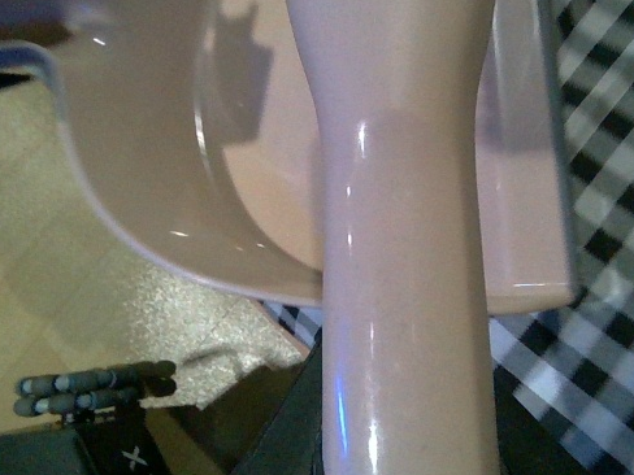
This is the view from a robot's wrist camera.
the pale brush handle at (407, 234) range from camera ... 2.8 in.
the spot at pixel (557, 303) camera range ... 6.0 in.
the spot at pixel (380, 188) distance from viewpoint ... 2.9 in.
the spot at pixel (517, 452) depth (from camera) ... 3.0 in.
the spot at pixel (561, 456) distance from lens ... 2.9 in.
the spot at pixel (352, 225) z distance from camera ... 2.9 in.
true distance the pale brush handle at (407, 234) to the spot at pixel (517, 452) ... 1.4 in.
